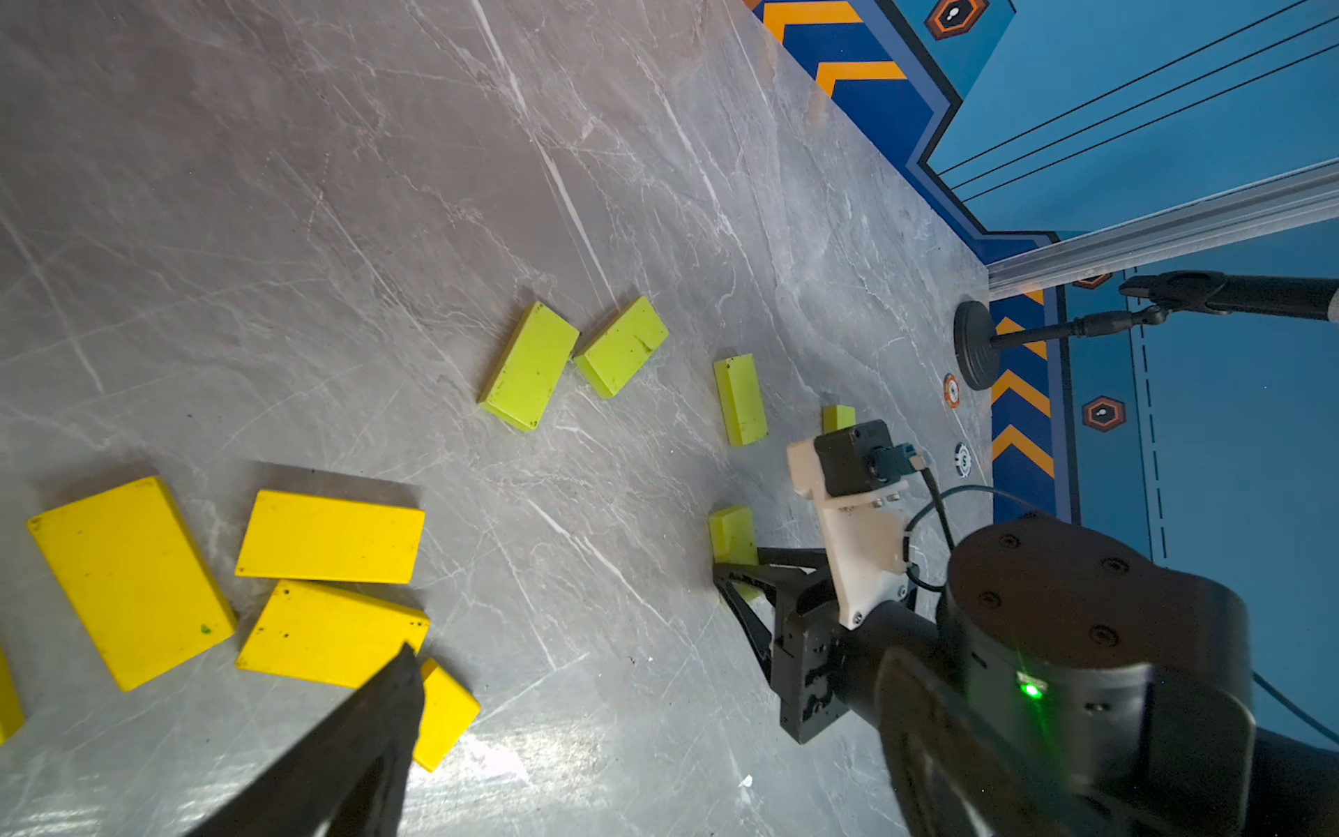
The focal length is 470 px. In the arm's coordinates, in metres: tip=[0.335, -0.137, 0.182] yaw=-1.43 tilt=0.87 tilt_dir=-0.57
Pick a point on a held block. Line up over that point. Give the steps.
Held block: pixel (733, 534)
Where the gripper would land: (444, 567)
Offset right in the image: about 0.181 m
Offset up in the image: about 0.006 m
Image right, in the arm's axes = (cos(yaw), sin(yaw)) = (cos(-1.43), sin(-1.43)) = (0.140, -0.990)
Image up, in the arm's axes = (-sin(yaw), cos(yaw)) = (0.990, 0.140)
Move = offset right * image right + offset up * image up = 0.181 * (0.140, -0.990) + 0.006 * (0.990, 0.140) = (0.031, -0.178) m
Target = tip + move = (0.335, -0.137) + (0.031, -0.178) = (0.366, -0.315) m
Length of the move = sqrt(0.031^2 + (-0.178)^2) = 0.181 m
Lined up before the move (within 0.02 m)? 0.181 >= 0.02, so no
